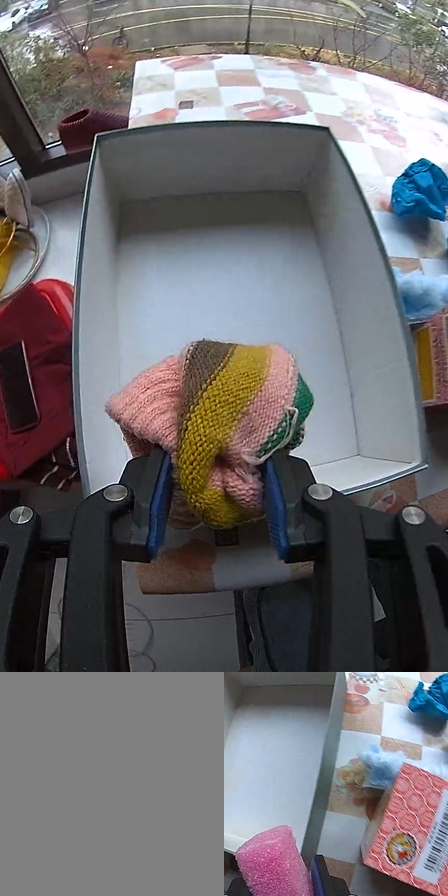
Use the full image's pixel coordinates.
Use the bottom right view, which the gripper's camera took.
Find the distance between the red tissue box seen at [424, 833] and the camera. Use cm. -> Approximately 13.1 centimetres.
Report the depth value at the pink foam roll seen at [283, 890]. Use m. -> It's roughly 0.074 metres from the lens.
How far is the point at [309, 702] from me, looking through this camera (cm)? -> Looks like 32.9 centimetres.
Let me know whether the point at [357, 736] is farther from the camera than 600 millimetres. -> no
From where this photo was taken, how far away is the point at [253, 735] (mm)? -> Looks like 328 millimetres.
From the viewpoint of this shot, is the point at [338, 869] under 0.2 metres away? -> no
